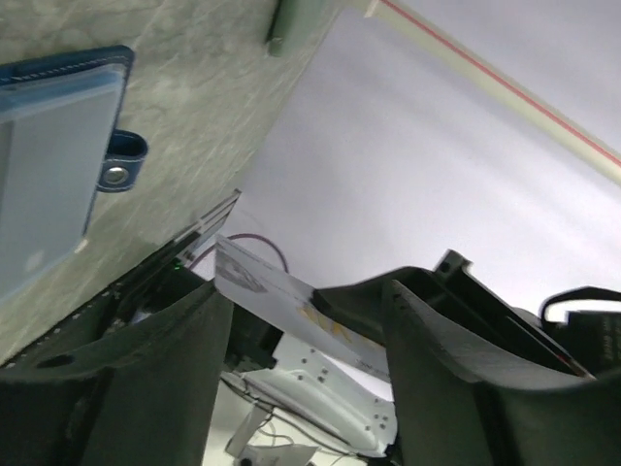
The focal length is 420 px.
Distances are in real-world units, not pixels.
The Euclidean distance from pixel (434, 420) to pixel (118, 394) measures 56mm.
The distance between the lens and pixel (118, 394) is 67mm.
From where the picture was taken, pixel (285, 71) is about 472mm away.
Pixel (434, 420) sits 77mm from the camera.
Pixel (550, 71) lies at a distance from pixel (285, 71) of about 412mm.
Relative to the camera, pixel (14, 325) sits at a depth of 225mm.
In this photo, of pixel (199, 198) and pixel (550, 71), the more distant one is pixel (550, 71).
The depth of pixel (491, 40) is 608mm.
